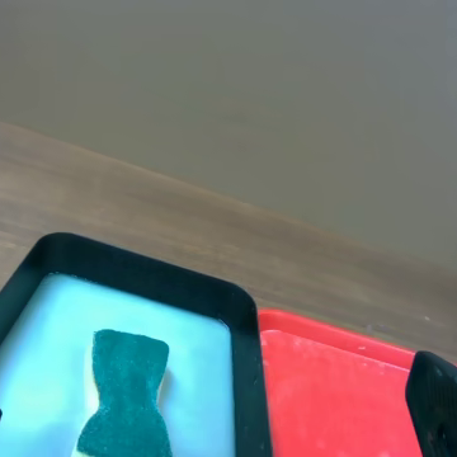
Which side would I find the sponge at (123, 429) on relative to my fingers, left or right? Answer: For the sponge at (123, 429), it's left.
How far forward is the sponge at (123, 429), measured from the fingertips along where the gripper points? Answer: I'd say 87 mm.
